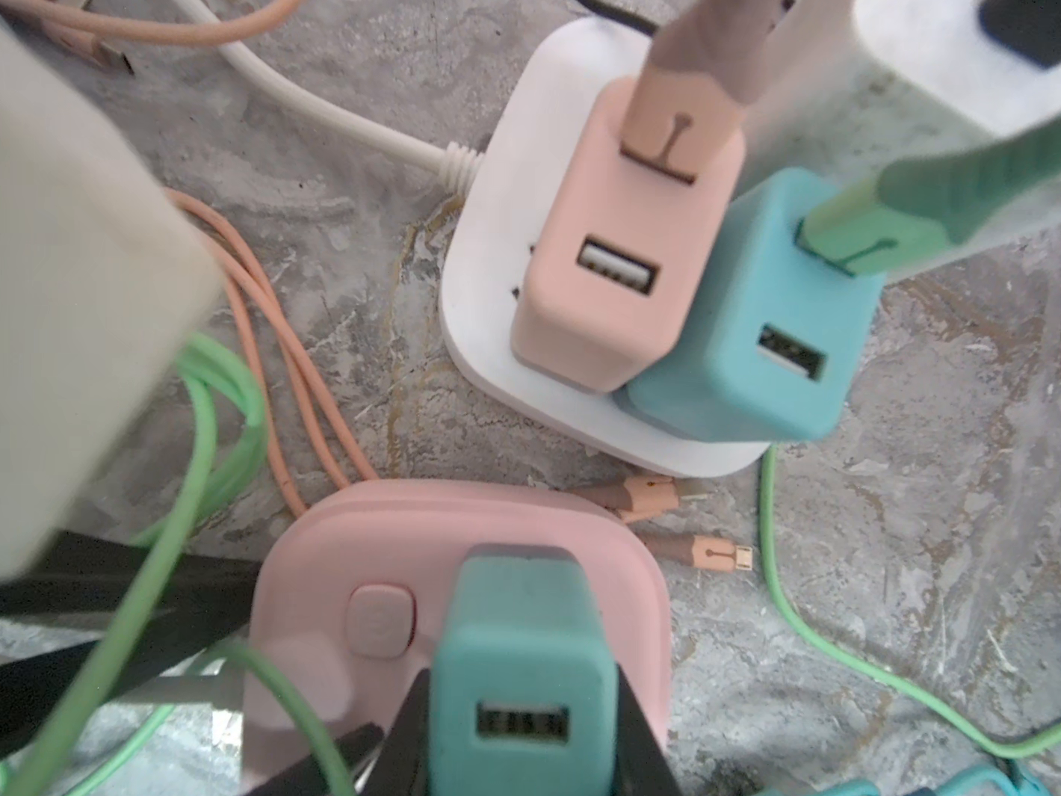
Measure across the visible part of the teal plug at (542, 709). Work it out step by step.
Actual size ≈ 2.5 cm
Opposite edges: (430, 706), (616, 712)
Size in the image = √((616 − 430)² + (712 − 706)²) = 186 px
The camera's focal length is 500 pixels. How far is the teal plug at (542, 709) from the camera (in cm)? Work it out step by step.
Depth = focal length × actual size ÷ size in the image = 500 × 2.5 ÷ 186 = 6.7 cm
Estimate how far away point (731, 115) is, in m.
0.063
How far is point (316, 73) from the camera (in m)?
0.148
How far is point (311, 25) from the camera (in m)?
0.148
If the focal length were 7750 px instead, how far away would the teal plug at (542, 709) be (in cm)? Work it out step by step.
Depth = focal length × actual size ÷ size in the image = 7750 × 2.5 ÷ 186 = 104.2 cm
